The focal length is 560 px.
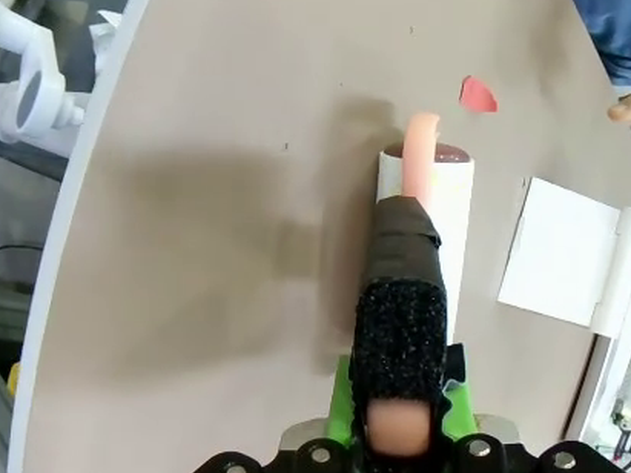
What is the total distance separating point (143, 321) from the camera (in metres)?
0.190

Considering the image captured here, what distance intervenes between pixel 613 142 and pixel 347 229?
0.491 meters

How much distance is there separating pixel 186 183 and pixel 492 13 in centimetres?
23.1

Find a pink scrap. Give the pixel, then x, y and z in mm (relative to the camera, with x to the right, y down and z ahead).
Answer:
(476, 92), at (98, -87, 321)

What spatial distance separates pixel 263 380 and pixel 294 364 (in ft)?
0.060

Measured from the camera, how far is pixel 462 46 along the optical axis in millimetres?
298

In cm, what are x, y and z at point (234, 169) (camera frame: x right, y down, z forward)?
(-3.0, -2.5, 20.4)

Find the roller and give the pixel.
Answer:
(435, 186)

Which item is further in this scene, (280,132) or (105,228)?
(280,132)

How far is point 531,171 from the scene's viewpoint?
41.2 centimetres

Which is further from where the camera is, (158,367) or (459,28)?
(459,28)

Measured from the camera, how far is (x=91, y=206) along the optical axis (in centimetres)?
16.6

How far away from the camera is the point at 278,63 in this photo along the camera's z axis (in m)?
0.207

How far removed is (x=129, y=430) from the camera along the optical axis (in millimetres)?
194

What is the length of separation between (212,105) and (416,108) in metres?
0.127

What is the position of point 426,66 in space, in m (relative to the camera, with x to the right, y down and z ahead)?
(0.057, -0.088, 0.277)

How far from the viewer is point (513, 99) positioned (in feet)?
1.181

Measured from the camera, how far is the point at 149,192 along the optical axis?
18.0 centimetres

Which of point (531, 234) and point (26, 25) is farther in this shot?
point (531, 234)
